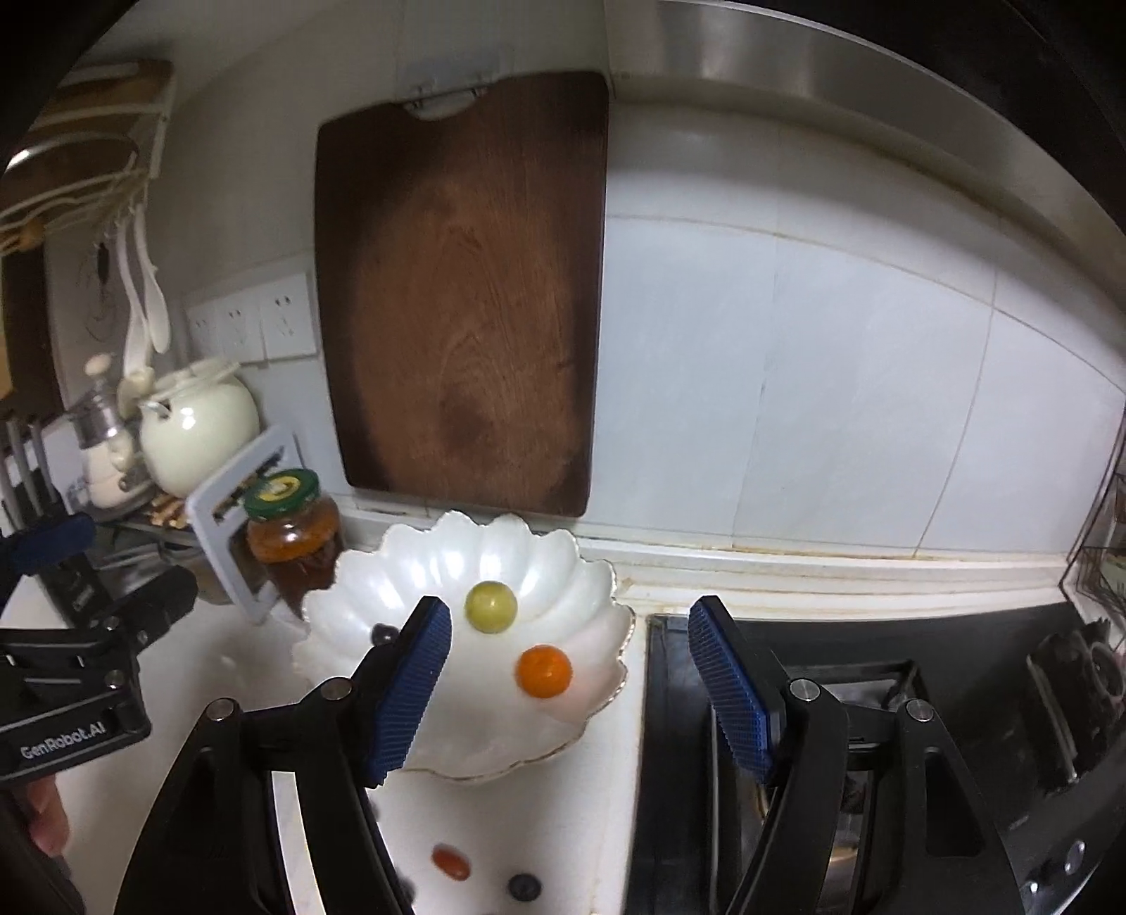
- To stop the green lid from being pushed sideways into the orange fruit located at (544,671), which side of the green lid should a stopper go on, left or right, as the camera sees it?
- right
- For someone facing the camera, would it be right to tell them the orange fruit located at (544,671) is on their left compared to the green lid?
- yes
